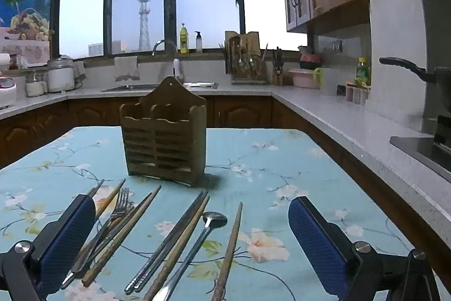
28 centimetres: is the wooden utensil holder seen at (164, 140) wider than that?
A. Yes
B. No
B. No
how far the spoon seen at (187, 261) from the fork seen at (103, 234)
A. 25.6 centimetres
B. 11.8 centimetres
B. 11.8 centimetres
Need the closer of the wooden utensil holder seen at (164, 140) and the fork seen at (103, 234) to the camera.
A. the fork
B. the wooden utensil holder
A. the fork
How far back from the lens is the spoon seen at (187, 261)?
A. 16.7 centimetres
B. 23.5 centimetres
B. 23.5 centimetres
